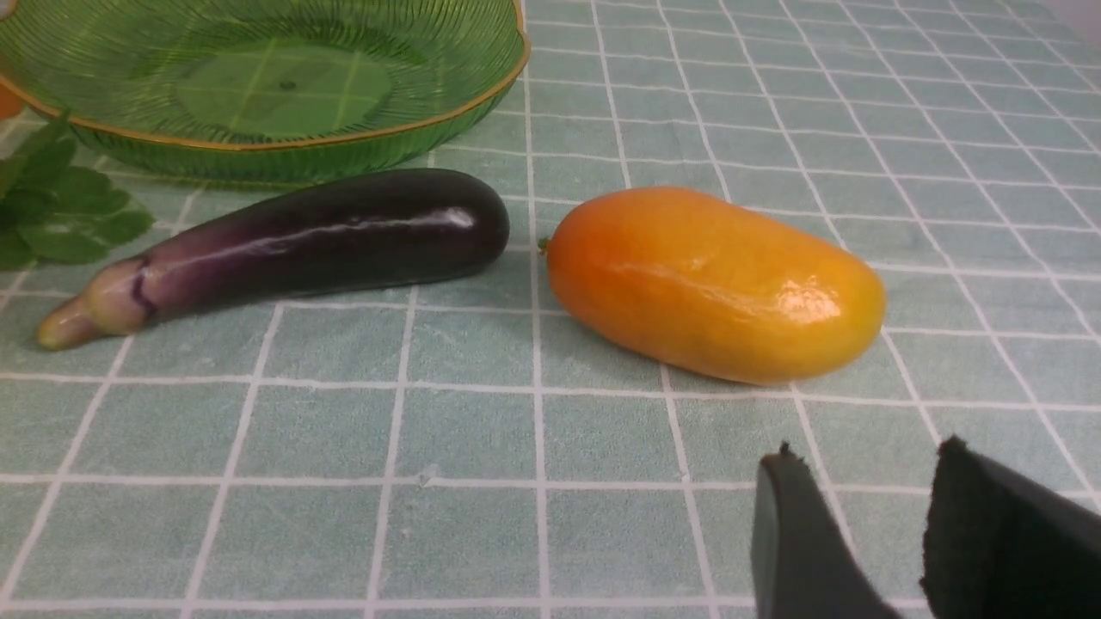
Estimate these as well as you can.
If only the left half of the picture were kept, would the part of the basket at 258,91 be cropped out? no
For a grab at the centre of this view, which way would the grab be too far relative to the basket at 258,91, left or right? right
